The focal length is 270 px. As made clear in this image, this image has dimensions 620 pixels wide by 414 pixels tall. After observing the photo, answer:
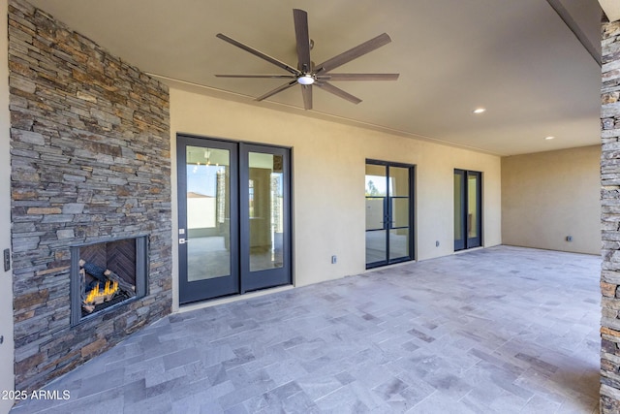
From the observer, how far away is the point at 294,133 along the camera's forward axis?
4.59 metres

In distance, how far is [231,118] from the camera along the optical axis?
13.0ft

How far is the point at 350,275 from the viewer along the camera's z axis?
5285 mm

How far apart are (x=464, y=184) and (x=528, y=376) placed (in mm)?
6578

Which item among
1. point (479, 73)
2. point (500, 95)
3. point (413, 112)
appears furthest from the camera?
point (413, 112)

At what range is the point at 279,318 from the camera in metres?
3.42

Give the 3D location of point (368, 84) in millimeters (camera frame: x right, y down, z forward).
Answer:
(755, -1572, 3492)

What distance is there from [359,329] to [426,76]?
3094 millimetres

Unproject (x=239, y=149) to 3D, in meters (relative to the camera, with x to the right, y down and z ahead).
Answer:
(-1.07, -0.87, 4.11)

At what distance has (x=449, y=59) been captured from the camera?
290 cm

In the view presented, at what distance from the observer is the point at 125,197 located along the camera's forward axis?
295 centimetres

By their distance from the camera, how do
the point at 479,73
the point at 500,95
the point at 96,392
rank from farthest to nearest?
1. the point at 500,95
2. the point at 479,73
3. the point at 96,392

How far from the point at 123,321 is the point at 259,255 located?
1.91 meters

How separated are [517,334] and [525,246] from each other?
6.94 m

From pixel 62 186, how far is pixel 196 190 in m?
1.54

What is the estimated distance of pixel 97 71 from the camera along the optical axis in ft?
8.77

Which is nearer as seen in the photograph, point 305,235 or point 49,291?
point 49,291

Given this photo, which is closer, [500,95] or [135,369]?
[135,369]

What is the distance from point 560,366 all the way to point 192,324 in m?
3.74

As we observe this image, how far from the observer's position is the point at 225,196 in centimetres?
402

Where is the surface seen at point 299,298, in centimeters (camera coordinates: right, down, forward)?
(-15, 139, 412)

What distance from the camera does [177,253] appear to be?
11.9ft

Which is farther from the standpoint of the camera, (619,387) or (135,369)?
(135,369)
